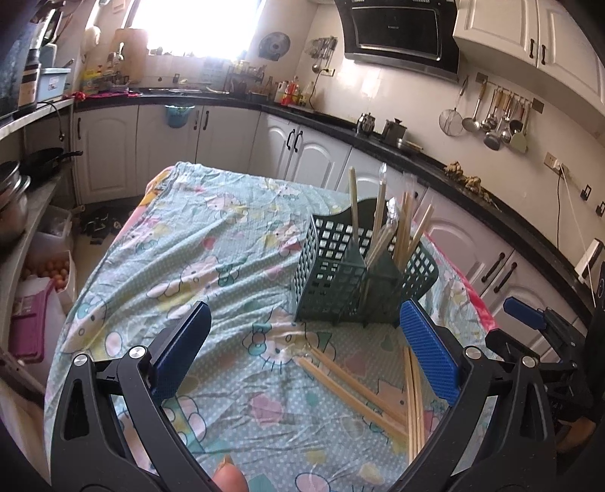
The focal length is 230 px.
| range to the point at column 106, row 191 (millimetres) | 1030 |
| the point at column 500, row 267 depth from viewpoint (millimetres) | 563 |
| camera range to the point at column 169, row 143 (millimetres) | 1152 |
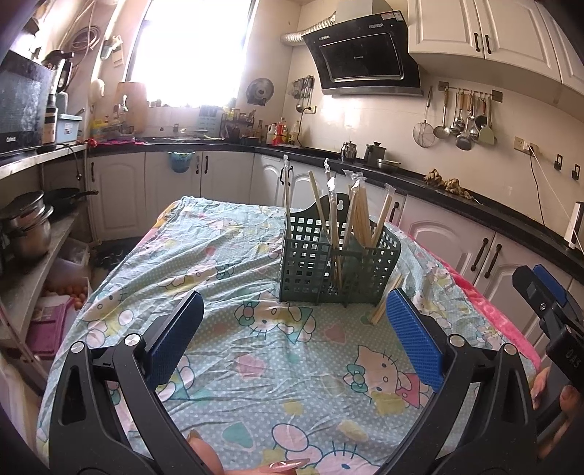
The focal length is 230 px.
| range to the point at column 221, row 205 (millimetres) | 713 |
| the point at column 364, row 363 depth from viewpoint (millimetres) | 236 |
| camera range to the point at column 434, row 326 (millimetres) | 73 |
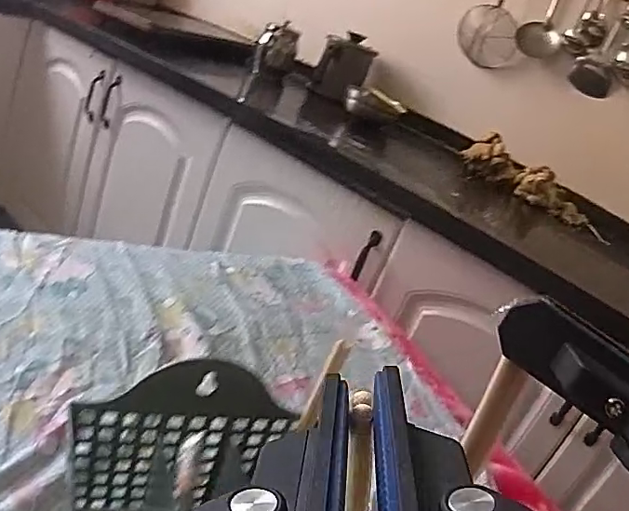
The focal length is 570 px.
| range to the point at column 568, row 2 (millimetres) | 1158 |
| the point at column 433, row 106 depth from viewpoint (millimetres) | 1384 |
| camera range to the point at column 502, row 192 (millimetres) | 1119 |
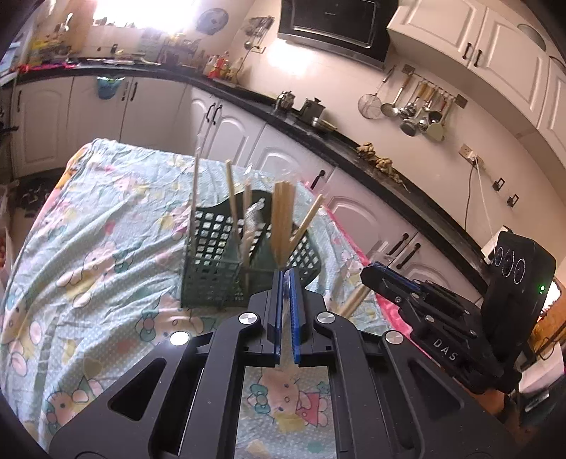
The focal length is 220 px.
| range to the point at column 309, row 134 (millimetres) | 820 |
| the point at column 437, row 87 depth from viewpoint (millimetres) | 829 |
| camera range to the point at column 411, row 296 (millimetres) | 133 |
